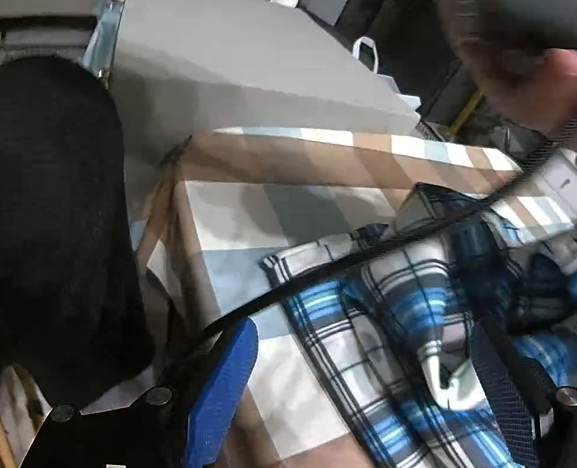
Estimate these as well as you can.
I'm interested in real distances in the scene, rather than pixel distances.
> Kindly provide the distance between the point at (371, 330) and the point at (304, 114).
9.0 inches.
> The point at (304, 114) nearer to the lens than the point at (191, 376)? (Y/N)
N.
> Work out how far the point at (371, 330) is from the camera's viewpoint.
7.6 inches.
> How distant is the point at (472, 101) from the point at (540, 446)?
76.3 inches.
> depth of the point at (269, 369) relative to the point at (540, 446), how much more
5.1 inches.
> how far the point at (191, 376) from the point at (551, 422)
3.4 inches.
